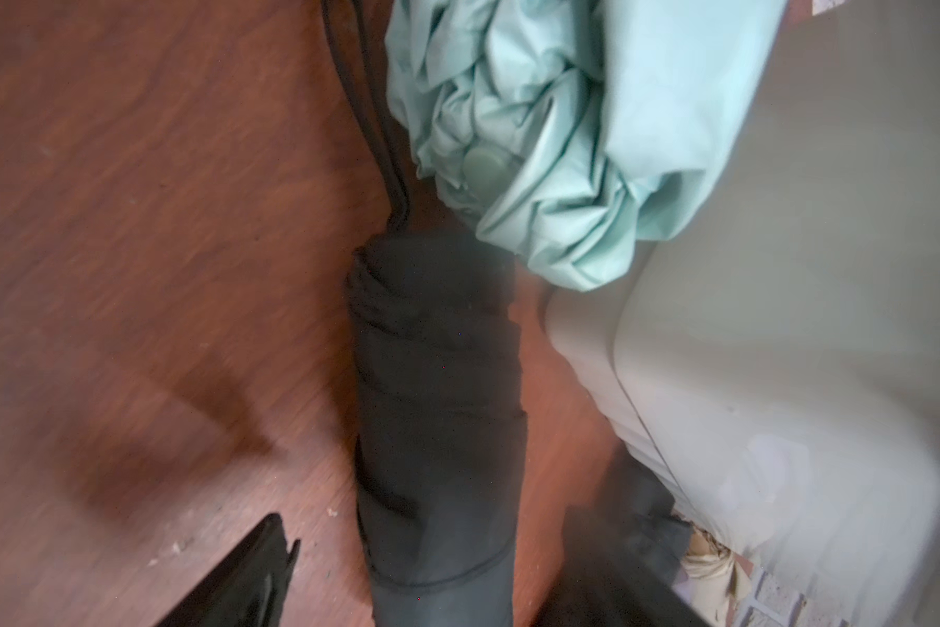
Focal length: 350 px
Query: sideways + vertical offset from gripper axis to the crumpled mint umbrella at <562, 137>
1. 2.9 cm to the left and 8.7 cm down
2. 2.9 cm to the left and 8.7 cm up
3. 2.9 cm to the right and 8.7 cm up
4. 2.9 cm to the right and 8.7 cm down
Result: 3
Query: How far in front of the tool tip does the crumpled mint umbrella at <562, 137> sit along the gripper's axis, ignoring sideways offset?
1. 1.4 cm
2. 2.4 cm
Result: 2
